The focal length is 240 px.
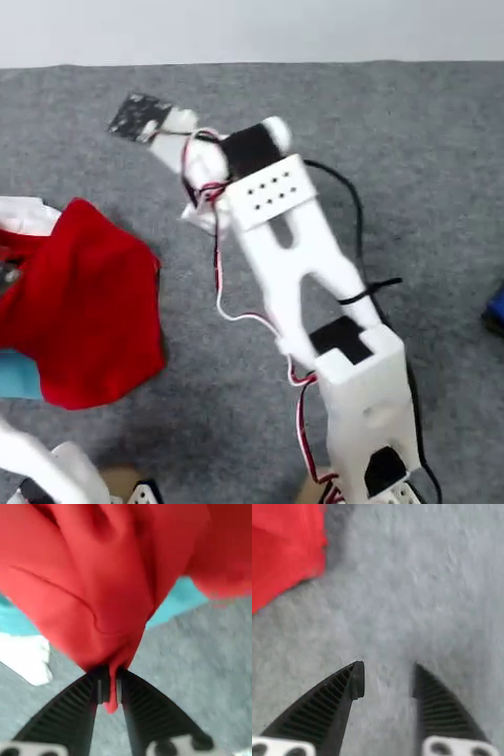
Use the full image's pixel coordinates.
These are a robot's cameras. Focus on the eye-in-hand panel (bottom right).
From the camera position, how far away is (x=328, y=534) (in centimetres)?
21.2

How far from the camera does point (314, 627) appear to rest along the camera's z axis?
0.223 meters

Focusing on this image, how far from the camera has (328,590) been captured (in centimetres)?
22.0

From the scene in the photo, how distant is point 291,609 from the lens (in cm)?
21.6

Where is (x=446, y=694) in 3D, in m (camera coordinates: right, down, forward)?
(0.030, 0.028, 0.101)

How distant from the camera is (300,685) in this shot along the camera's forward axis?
228mm

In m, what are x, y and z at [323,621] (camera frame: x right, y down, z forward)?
(-0.051, -0.008, 0.223)

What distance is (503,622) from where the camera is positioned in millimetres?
259

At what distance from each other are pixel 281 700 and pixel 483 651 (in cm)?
21.5

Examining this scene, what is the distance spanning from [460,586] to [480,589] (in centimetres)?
2.3

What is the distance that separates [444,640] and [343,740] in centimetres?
14.8

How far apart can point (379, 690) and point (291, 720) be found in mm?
162

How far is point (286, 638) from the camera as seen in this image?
219 mm

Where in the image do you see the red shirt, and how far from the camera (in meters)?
[254,562], 0.204 meters

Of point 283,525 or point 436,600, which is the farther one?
point 436,600

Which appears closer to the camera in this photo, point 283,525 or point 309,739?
point 309,739

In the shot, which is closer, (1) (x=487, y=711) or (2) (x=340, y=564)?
(2) (x=340, y=564)

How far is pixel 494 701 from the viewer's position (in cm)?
27.1
